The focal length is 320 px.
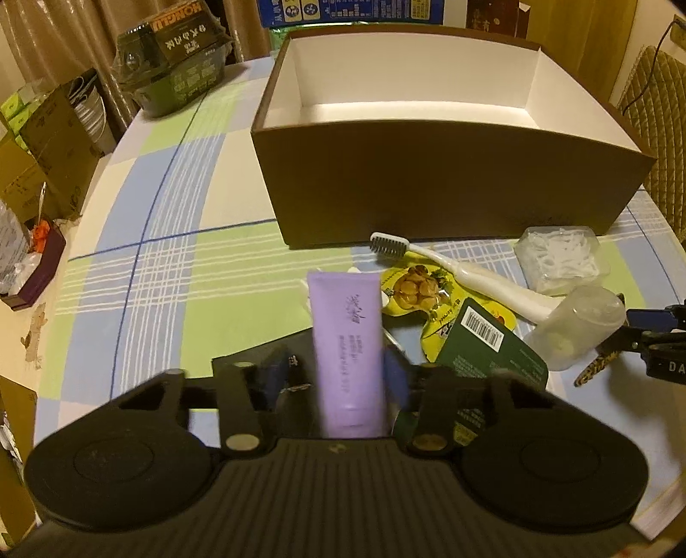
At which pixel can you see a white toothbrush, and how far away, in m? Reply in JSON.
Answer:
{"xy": [472, 275], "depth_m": 0.230}

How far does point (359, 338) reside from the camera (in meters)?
0.148

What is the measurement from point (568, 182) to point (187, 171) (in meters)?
0.408

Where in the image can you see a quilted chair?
[660, 107]

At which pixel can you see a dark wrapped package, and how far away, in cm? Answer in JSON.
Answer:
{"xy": [180, 65], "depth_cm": 38.0}

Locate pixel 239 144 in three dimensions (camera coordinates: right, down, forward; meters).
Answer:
(-0.125, -0.163, 0.371)

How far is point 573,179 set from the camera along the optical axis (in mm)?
199

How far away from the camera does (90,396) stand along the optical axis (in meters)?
0.210

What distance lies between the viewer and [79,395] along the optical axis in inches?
8.24

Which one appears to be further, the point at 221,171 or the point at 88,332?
the point at 221,171

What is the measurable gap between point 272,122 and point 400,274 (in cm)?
15.3

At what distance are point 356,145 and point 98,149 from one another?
1.429 meters

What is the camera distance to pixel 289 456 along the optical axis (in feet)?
0.183

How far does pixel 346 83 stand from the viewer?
373mm

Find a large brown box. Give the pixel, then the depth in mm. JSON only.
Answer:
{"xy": [450, 185], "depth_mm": 215}

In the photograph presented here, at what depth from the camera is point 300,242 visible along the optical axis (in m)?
0.272

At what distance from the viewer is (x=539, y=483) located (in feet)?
0.134

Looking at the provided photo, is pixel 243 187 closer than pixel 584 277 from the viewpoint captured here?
No

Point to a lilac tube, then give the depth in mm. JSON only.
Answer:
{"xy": [347, 326], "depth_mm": 152}

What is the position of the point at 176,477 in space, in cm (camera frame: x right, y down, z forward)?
(-3.0, 3.8, 4.5)

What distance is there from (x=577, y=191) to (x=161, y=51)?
55.5 centimetres

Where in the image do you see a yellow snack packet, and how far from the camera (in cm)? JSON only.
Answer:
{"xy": [416, 292], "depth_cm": 22.2}

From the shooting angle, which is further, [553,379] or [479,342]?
[553,379]
